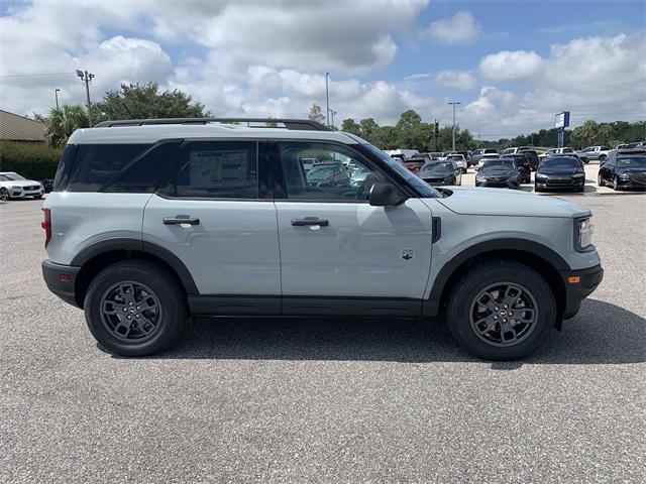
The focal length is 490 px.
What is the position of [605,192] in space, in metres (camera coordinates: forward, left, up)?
(19.55, -11.26, 1.99)

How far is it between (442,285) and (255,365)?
1.61 metres

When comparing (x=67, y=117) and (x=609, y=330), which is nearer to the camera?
(x=609, y=330)

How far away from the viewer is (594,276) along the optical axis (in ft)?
12.6

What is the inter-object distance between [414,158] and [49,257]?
28.0 metres

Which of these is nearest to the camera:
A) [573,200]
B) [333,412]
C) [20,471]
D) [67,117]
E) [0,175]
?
[20,471]

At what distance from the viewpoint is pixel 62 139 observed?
40.2 m

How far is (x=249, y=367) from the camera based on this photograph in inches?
153

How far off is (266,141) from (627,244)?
739 cm

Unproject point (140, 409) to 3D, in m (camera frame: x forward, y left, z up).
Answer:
(3.26, 1.21, -1.12)

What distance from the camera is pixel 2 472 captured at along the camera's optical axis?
103 inches

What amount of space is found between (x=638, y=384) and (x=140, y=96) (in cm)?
4957

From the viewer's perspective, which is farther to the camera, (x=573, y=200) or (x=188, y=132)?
(x=573, y=200)

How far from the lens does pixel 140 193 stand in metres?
4.01

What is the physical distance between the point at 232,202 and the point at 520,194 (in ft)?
8.33

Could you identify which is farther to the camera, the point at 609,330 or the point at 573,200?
the point at 573,200

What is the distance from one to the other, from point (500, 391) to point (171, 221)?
277cm

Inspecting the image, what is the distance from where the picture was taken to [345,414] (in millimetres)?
3158

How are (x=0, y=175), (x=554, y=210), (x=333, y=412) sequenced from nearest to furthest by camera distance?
(x=333, y=412) → (x=554, y=210) → (x=0, y=175)

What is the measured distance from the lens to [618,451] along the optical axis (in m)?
2.71

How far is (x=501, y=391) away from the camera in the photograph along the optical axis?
134 inches

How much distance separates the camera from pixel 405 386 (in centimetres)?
351

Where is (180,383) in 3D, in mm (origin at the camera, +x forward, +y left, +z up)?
(3633, 1059, -1052)
